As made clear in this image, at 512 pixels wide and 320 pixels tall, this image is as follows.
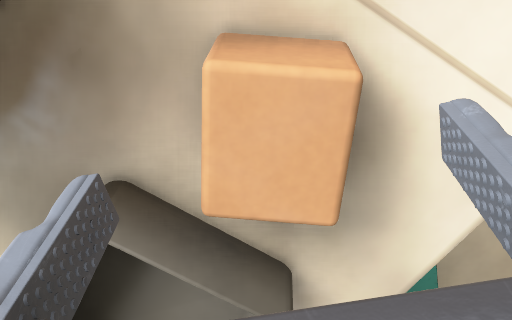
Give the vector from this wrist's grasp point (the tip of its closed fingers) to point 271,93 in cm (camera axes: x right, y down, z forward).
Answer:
(0.2, -2.6, 1.8)

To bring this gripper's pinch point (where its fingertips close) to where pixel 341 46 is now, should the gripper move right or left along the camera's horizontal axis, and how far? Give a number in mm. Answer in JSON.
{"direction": "right", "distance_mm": 33}

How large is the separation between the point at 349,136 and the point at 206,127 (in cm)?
5.5

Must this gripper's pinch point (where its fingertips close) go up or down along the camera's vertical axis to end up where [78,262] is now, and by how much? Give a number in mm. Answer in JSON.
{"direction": "down", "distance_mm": 28}

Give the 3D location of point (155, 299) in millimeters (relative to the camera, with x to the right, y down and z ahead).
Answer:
(-63, 87, 288)

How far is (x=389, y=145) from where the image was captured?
0.766 ft

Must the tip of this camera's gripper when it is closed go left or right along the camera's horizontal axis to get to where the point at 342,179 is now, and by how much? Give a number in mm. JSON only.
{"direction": "right", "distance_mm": 31}

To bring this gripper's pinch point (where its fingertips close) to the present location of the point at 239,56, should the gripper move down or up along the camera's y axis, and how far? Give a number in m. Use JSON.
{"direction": "up", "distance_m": 0.041}

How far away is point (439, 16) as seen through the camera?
203 mm

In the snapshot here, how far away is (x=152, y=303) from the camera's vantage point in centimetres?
29.0

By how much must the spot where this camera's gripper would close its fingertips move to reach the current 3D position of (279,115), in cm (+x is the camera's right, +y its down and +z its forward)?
(0.5, -1.9, 2.2)

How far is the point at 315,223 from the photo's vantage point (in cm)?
19.8

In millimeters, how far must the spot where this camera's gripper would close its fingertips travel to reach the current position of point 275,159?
32

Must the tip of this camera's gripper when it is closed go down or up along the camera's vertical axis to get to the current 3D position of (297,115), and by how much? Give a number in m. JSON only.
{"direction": "up", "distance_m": 0.019}

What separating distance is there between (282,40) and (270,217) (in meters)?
0.077

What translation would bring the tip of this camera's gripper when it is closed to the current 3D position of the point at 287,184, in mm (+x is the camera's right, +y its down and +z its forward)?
(9, 8, 37)

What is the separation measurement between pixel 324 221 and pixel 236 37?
0.088 metres

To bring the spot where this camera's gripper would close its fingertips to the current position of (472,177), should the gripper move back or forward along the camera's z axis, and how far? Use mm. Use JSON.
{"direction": "back", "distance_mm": 31}

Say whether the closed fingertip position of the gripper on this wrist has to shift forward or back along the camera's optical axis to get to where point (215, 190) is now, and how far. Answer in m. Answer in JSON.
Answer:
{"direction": "forward", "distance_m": 0.040}

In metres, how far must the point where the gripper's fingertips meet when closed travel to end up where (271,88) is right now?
0.033
